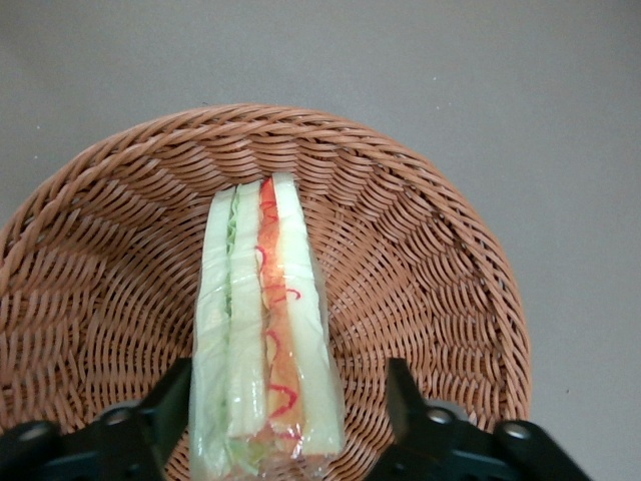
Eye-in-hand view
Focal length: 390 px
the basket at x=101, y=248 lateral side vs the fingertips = left
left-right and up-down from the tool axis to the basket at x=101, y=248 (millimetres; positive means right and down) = [-110, -42]
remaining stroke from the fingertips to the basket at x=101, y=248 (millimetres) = 59
